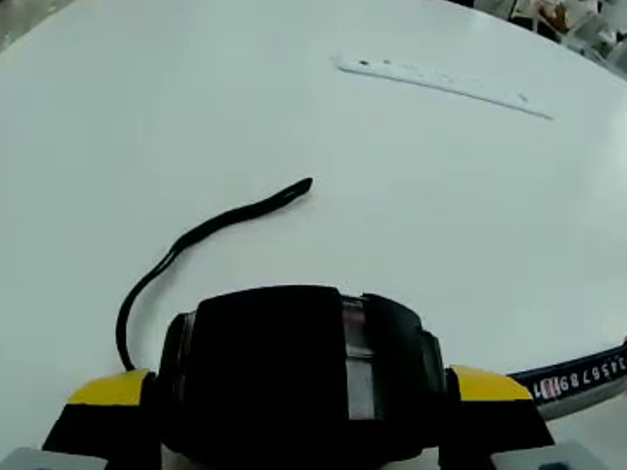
real distance point (322,94) to point (389,116): 2.5 inches
d(point (489,31), point (570,234)): 21.7 inches
closer: point (532,87) or point (410,251): point (410,251)
deeper of point (570,234) and point (389,116): point (389,116)
point (532,87)–point (410,251) distance: 15.9 inches
sensor-to-point (589,184) distance: 11.6 inches
